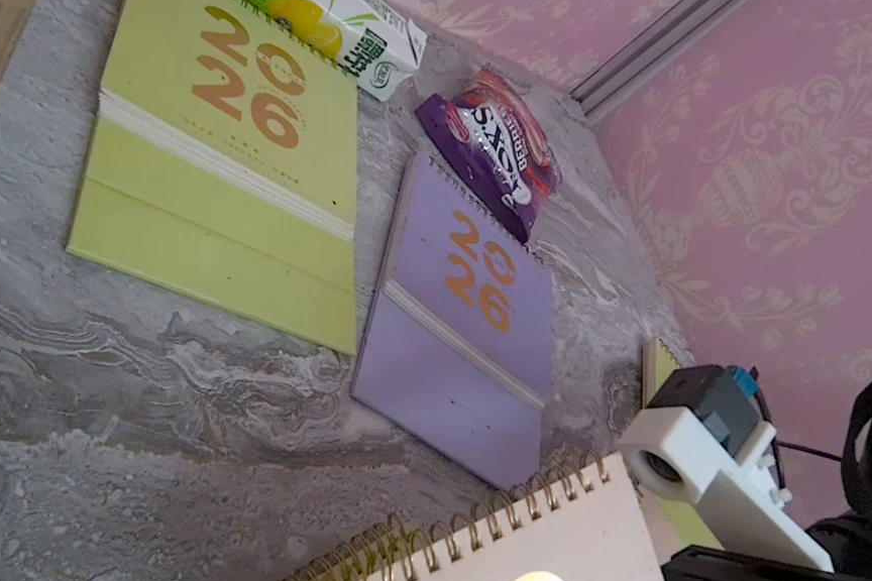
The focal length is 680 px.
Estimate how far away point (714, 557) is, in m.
0.30
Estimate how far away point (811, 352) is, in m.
0.77
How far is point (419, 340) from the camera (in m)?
0.43
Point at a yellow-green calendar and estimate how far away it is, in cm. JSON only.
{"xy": [217, 195], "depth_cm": 35.7}
